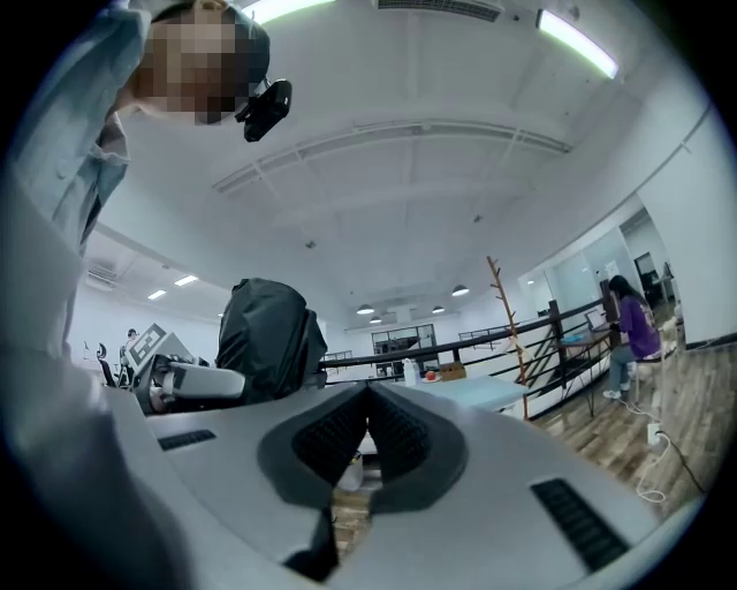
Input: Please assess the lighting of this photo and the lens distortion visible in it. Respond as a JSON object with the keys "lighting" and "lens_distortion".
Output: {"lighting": "bright indoor artificial light", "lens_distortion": "strong fisheye curvature with dark corners"}
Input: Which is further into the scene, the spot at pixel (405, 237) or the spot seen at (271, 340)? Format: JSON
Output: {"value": "spot at pixel (405, 237)"}
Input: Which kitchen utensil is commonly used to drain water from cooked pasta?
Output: A colander.
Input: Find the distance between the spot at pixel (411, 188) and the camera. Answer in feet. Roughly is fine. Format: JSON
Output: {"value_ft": 9}
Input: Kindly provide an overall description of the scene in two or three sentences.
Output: The photo shows a spacious indoor room with white walls, a white ceiling and wood-patterned flooring, viewed through a wide-angle lens above a pair of dark gripper jaws. A person in light blue clothing is close to the camera at the upper left, and a person in a purple top sits at the right. A dark covered object, a dark railing and a branching wooden stand are also visible.
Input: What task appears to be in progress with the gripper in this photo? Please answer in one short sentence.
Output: No specific task is evident, as the gripper's jaws do not appear to be holding any object.
